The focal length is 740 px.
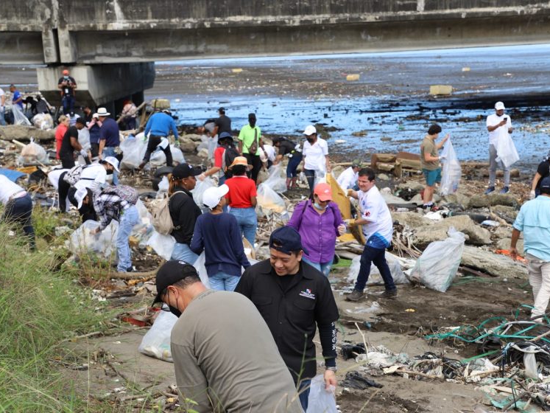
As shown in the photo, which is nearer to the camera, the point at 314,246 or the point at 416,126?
the point at 314,246

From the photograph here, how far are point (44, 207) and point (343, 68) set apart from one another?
37.5m

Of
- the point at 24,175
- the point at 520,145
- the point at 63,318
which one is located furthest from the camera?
the point at 520,145

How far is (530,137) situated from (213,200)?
53.3ft

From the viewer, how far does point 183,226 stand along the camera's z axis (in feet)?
23.8

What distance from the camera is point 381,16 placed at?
20127 millimetres

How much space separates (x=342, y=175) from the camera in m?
11.6

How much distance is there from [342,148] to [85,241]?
39.6 ft

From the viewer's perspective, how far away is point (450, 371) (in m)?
6.16

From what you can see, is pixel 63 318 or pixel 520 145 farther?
pixel 520 145

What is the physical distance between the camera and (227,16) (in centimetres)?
2026

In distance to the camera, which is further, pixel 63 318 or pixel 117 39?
pixel 117 39

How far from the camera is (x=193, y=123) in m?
24.5

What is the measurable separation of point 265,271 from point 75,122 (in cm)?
1352

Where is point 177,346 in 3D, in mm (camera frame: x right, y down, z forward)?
(-425, 605, 3198)

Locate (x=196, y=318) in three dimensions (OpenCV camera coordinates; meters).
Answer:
(-0.34, 0.49, 3.19)

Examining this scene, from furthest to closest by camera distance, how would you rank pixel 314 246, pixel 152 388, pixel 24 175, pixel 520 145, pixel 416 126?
pixel 416 126 > pixel 520 145 > pixel 24 175 > pixel 314 246 > pixel 152 388

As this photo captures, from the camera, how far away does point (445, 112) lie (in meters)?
26.1

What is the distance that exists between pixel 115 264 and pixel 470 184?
8.53 meters

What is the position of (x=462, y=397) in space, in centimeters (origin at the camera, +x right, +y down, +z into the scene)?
(145, 147, 567)

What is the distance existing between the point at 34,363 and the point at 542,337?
13.4 ft

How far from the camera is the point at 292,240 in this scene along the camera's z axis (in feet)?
14.1

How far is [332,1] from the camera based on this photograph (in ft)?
65.9
